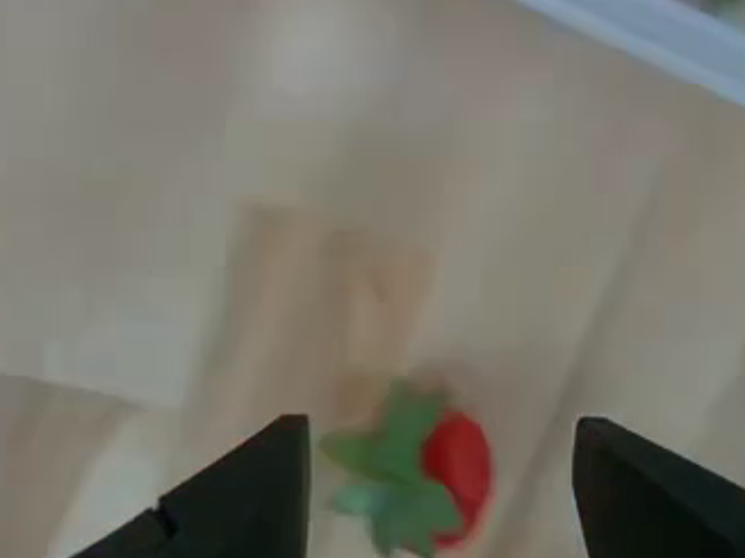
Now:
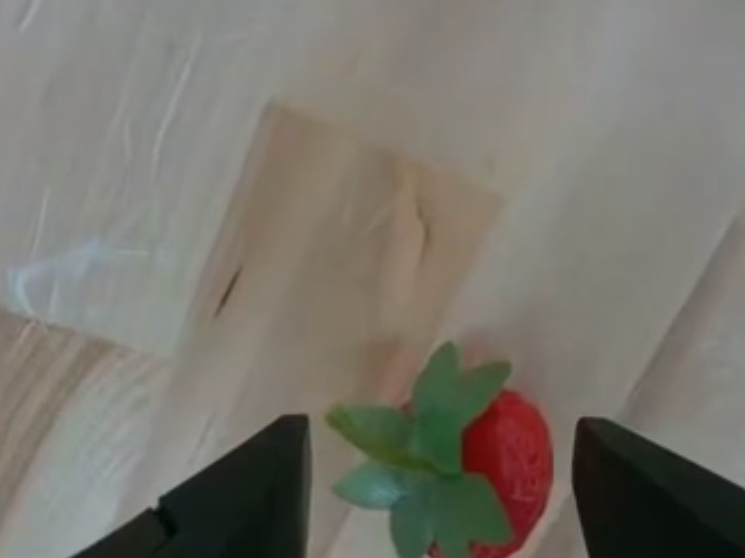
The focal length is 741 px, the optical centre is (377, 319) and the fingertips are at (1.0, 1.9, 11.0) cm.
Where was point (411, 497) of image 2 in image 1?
[382, 502]
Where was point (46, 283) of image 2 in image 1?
[73, 357]
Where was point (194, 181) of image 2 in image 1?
[186, 267]
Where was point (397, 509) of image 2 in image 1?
[372, 513]
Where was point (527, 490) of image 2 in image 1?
[474, 488]
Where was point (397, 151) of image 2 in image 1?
[347, 232]
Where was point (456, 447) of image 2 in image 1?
[416, 459]
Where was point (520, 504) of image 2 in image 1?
[469, 499]
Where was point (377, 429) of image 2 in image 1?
[352, 450]
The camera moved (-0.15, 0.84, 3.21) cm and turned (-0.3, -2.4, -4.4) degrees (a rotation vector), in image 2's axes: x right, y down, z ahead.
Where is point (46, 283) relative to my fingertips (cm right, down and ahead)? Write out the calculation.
In image 1: (73, 357)
Lens distortion: small
With the camera's turn undone = (73, 357) rotated by (0.3, 2.4, 4.4) degrees = (107, 331)
Parallax in x = 107 − 46 = 61 px
Pixels from centre = 107 − 377 = -270 px
Depth = (focal length × move right − pixels from centre × move ahead) / parallax = (741 × (-0.15) − (-270) × 3.21) / 61 = (-111.15 − (-866.7)) / 61 = 755.55 / 61 = 12.4 cm
Right of the camera = (x − centre x) × depth / focal length = (46 − 377) × 12.4 / 741 = -5.5 cm
Down from the camera = (y − centre y) × depth / focal length = (283 − 319) × 12.4 / 741 = -0.6 cm
Offset = (right, down, depth) − fingertips = (-5.5, -0.6, 12.4) − (1.0, 1.9, 11.0) = (-6.5, -2.5, 1.4) cm
Between the fingers? no
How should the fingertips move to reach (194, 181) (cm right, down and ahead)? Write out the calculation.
In image 1: (186, 267)
Lens distortion: small
With the camera's turn undone = (186, 267) rotated by (0.3, 2.4, 4.4) degrees = (223, 250)
Parallax in y = 250 − 181 = 69 px
Pixels from centre = 250 − 319 = -69 px
Depth = (focal length × move down − pixels from centre × move ahead) / parallax = (741 × 0.84 − (-69) × 3.21) / 69 = (622.44 − (-221.49)) / 69 = 843.93 / 69 = 12.2 cm
Right of the camera = (x − centre x) × depth / focal length = (194 − 377) × 12.2 / 741 = -3.0 cm
Down from the camera = (y − centre y) × depth / focal length = (181 − 319) × 12.2 / 741 = -2.3 cm
Offset = (right, down, depth) − fingertips = (-3.0, -2.3, 12.2) − (1.0, 1.9, 11.0) = (-4.0, -4.2, 1.2) cm
Between the fingers? no
